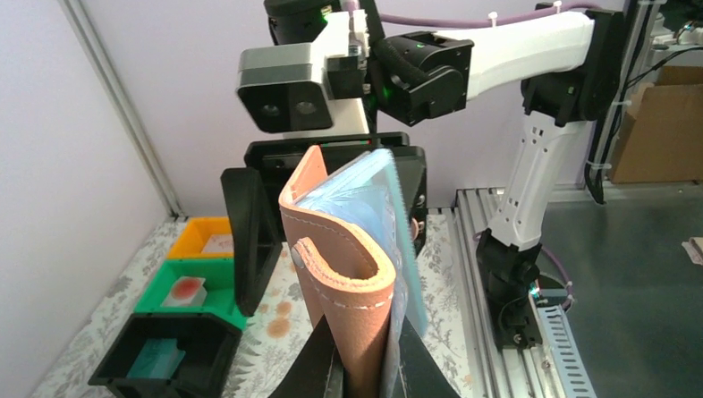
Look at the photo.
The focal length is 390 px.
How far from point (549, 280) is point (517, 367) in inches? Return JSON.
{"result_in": 7.1}

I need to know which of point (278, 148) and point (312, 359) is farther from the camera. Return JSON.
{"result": "point (278, 148)"}

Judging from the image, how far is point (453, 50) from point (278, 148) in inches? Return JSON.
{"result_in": 6.3}

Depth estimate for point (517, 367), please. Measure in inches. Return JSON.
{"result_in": 22.5}

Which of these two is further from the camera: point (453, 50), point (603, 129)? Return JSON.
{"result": "point (603, 129)"}

